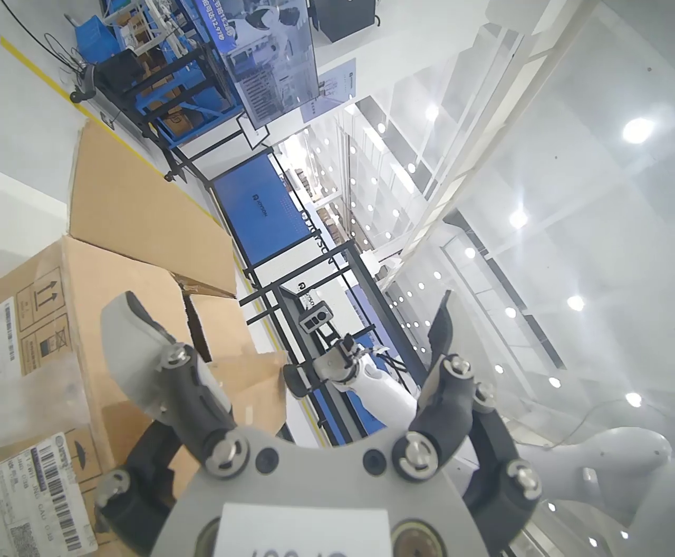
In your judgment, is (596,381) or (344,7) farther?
(596,381)

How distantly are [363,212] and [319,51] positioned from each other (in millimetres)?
4395

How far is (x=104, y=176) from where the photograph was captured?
0.220 metres

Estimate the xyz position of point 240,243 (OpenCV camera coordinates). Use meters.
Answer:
(-1.114, -0.531, 3.412)

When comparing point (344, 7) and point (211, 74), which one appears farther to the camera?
point (344, 7)

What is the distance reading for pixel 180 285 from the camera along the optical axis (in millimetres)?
332

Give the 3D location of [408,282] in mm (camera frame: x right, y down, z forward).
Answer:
(2382, -7, 6992)

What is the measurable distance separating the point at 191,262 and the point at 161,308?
0.375 ft

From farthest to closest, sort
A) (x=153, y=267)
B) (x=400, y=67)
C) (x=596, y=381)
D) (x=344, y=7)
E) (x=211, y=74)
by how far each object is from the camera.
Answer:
(x=596, y=381), (x=400, y=67), (x=344, y=7), (x=211, y=74), (x=153, y=267)

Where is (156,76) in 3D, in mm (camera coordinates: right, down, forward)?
(-1320, -1641, 1875)

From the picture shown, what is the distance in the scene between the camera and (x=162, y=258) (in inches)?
11.22

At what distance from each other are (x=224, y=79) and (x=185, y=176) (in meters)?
1.182

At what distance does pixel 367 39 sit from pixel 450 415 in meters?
3.919

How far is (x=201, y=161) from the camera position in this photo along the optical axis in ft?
10.103

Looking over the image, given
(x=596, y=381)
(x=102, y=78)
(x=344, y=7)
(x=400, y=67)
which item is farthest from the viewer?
(x=596, y=381)

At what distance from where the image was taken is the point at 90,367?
0.158m

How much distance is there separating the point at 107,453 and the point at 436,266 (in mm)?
7343

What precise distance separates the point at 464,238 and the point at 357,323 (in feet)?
15.657

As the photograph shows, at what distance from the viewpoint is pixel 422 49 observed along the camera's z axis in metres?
3.153

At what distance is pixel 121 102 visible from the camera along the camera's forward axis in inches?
72.12

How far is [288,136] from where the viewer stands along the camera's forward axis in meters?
3.285

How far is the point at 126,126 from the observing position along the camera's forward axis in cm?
208.2

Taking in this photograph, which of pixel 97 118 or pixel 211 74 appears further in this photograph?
pixel 211 74
